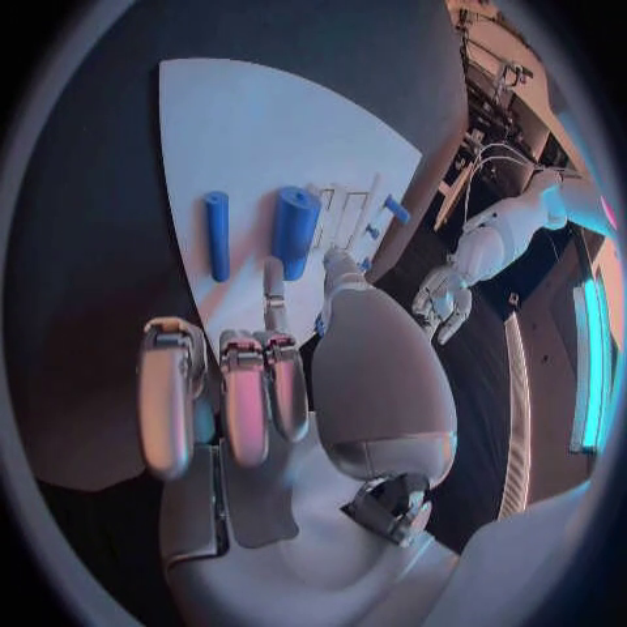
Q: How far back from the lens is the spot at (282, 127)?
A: approx. 0.088 m
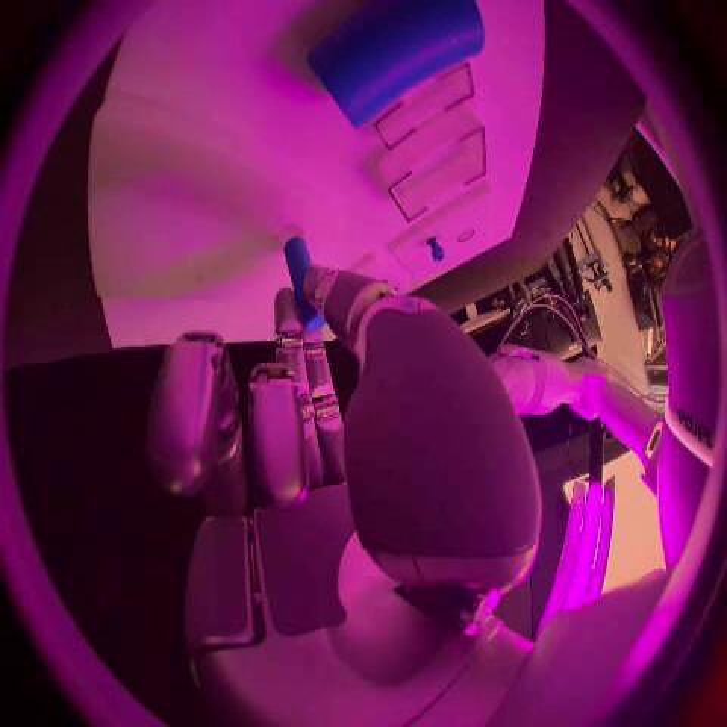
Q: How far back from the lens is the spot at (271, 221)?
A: approx. 0.117 m
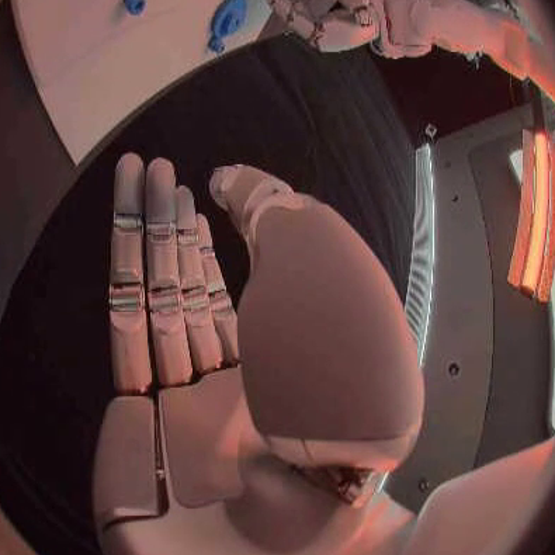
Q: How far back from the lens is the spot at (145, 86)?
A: approx. 0.149 m
